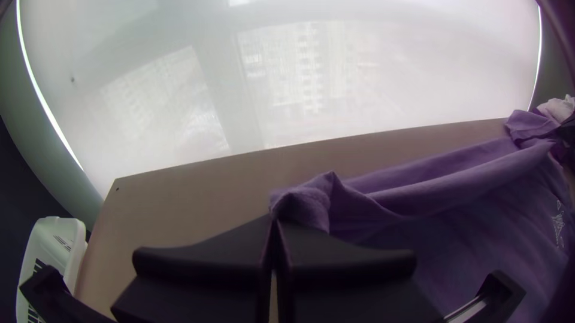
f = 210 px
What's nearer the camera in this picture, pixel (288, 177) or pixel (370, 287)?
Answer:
Pixel (370, 287).
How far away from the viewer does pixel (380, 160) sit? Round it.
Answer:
Approximately 21 centimetres.
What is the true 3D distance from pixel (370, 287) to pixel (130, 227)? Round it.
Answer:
Approximately 26 centimetres.
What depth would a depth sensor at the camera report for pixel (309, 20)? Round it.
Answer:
Approximately 33 centimetres.
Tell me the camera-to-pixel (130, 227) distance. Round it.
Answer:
Approximately 20 centimetres.
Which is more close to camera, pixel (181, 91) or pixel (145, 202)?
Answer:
Pixel (145, 202).
